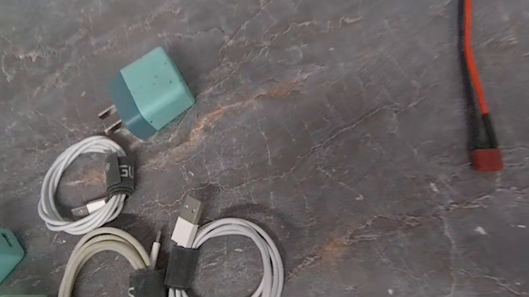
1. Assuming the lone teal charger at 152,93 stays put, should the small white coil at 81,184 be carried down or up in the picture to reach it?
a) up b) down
a) up
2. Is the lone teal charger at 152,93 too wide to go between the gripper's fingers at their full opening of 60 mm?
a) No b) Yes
a) No
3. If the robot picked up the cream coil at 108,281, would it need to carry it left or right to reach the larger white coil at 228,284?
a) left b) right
b) right
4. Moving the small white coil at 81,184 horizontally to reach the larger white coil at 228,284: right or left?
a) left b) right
b) right
